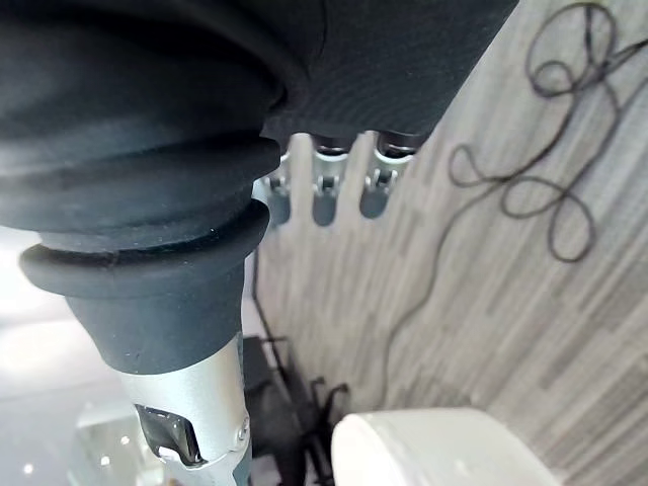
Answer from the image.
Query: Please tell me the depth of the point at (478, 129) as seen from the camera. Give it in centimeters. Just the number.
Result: 74.5
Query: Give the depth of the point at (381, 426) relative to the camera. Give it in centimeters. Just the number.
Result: 68.0
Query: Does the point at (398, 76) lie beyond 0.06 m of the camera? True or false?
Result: true
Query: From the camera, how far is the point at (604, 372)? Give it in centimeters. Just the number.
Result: 57.4
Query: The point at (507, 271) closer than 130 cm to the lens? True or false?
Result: true
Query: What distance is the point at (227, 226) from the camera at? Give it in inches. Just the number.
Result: 2.5
